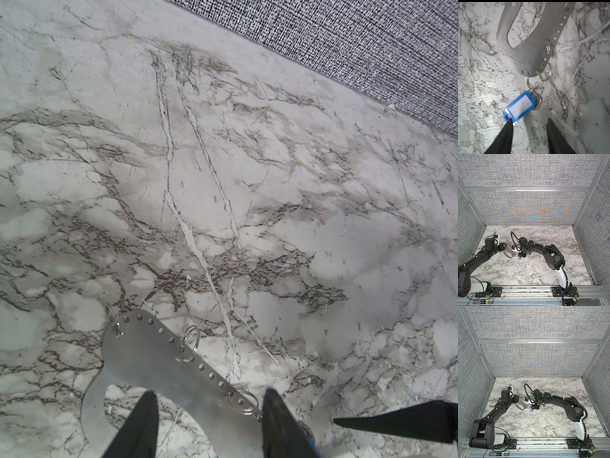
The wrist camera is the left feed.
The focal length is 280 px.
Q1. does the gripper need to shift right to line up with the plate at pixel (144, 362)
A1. No

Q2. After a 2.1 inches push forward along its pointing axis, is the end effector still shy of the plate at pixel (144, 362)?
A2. Yes

